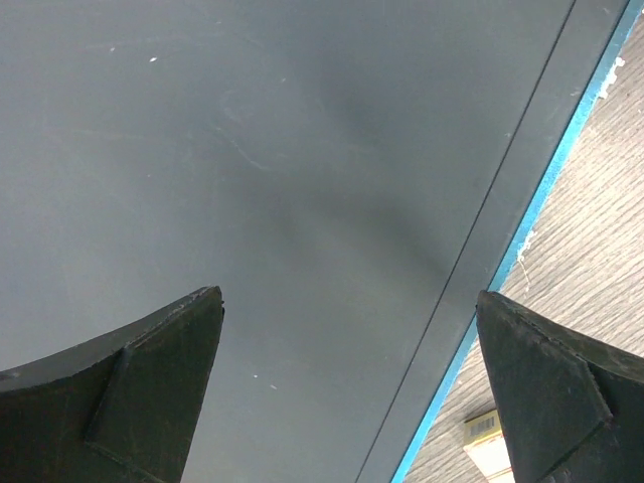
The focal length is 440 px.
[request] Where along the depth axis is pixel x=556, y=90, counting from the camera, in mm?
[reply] About 145 millimetres
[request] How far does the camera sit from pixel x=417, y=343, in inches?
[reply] About 7.4 inches
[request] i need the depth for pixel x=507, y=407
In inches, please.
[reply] About 4.6 inches
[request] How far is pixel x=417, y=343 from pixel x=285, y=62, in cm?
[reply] About 12.9 centimetres
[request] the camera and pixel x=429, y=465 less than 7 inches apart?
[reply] No
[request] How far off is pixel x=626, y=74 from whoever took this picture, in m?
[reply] About 0.172 metres
